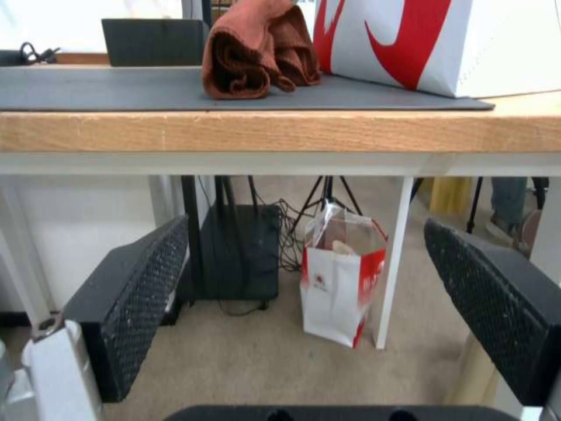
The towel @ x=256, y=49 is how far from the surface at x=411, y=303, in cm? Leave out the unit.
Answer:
122.7
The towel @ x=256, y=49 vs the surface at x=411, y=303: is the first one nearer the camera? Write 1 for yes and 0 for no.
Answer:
1
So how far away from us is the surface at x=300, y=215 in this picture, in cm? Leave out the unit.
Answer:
164.0
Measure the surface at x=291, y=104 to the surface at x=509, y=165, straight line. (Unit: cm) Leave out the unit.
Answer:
19.8
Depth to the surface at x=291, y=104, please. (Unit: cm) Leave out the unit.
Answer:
24.5
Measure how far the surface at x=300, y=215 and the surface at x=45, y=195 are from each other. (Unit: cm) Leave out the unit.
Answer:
114.2
